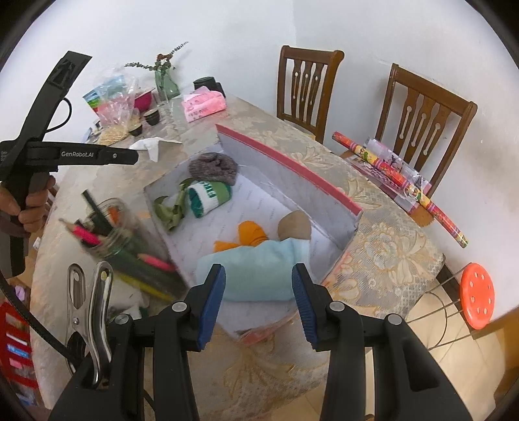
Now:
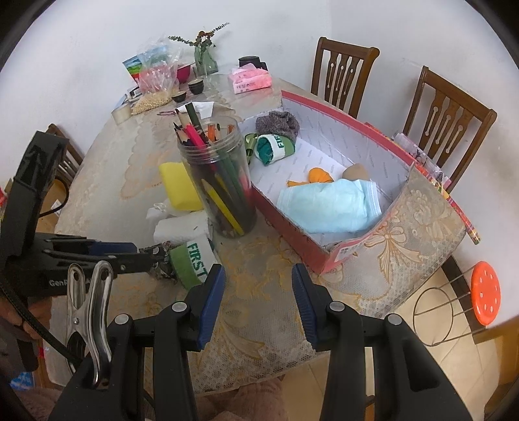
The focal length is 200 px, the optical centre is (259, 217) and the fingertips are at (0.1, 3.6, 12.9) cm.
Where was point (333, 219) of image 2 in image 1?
[259, 289]
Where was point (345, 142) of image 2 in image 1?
[285, 181]
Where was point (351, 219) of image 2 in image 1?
[281, 288]
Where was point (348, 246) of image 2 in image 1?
[264, 331]
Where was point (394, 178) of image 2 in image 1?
[341, 226]
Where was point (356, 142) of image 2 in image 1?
[295, 182]
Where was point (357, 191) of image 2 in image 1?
[286, 254]
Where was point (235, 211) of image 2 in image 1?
[154, 285]
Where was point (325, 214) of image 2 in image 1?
[247, 286]
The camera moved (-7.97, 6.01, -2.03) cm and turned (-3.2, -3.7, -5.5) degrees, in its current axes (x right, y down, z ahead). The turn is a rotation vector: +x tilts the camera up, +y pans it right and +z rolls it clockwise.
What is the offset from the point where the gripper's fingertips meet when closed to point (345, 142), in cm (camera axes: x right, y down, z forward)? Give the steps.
Match in image 1: (285, 181)
Lens distortion: too large to triangulate
Depth by eye ≈ 27.4 cm
Right of the camera ≈ 13.3 cm
Down from the camera ≈ -11.6 cm
From the fingertips = (right, down, depth) - fingertips = (13.3, -11.6, 27.4) - (0.1, 3.6, 12.9) = (13.2, -15.2, 14.5) cm
Between the fingers? no
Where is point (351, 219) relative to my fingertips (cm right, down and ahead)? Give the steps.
Match in image 1: (281, 288)
Lens distortion: too large to triangulate
Depth by eye ≈ 21.3 cm
Right of the camera ≈ 10.6 cm
Down from the camera ≈ 0.2 cm
From the fingertips = (right, down, depth) - fingertips = (10.6, 0.2, 21.3) - (0.1, 3.6, 12.9) = (10.5, -3.4, 8.4) cm
Between the fingers? no
